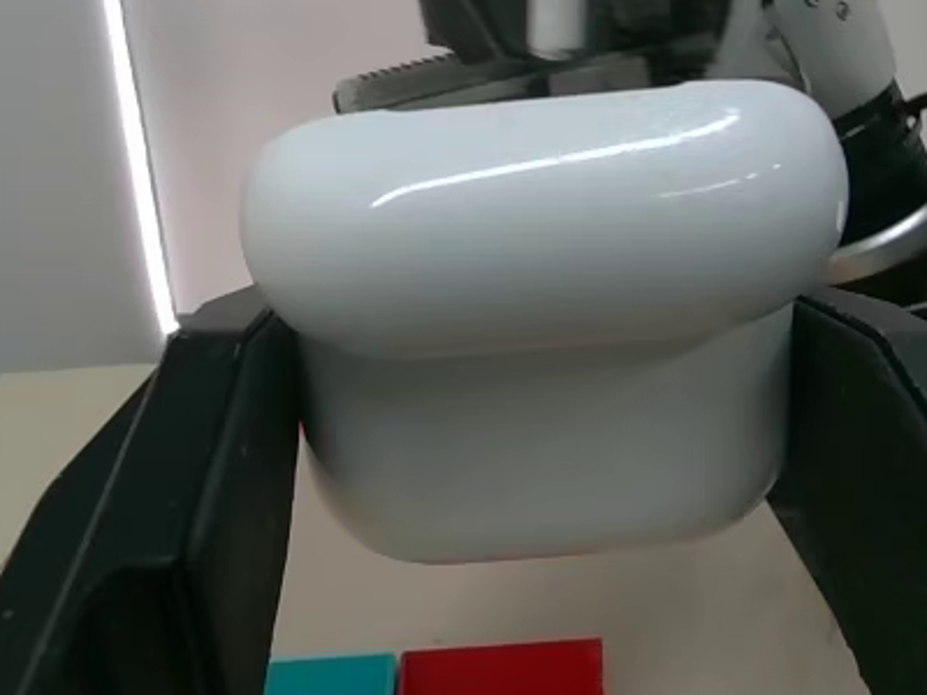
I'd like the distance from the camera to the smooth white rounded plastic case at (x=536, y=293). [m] 0.075 m
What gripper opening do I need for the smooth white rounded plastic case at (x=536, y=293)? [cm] 4.4 cm
